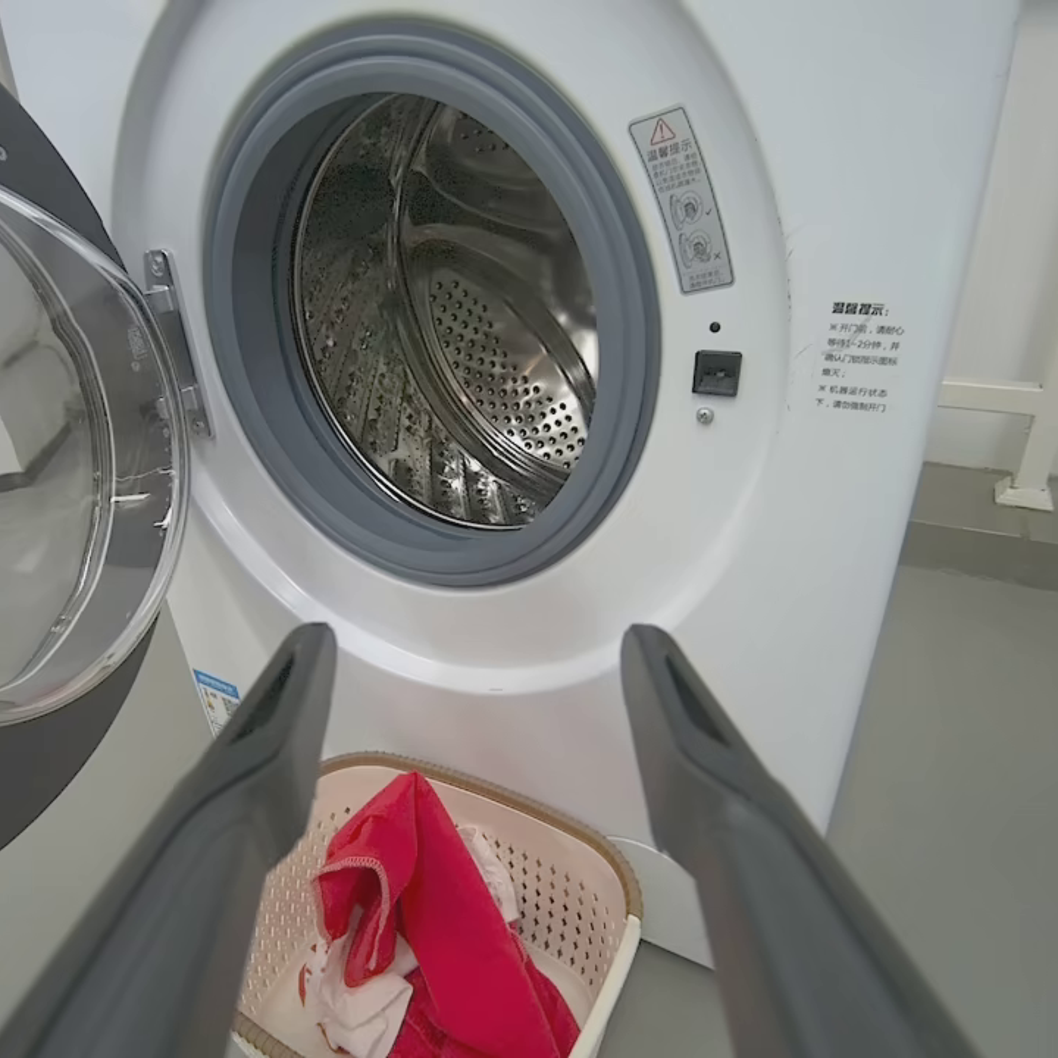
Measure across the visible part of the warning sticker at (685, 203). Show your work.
Physical span ≈ 8.0 cm
Opposite edges: (657, 115), (712, 287)
Span in pixels = sqrt((712 - 657)^2 + (287 - 115)^2) = 181 px
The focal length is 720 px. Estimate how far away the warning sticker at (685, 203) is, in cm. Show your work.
Depth = focal length * physical span / span in pixels = 720 * 8.0 / 181 = 31.8 cm
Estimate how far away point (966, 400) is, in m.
1.07
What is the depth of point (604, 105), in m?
0.33
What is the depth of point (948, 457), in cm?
118.6
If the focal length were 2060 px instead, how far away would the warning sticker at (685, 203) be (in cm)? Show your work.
Depth = focal length * physical span / span in pixels = 2060 * 8.0 / 181 = 91.0 cm
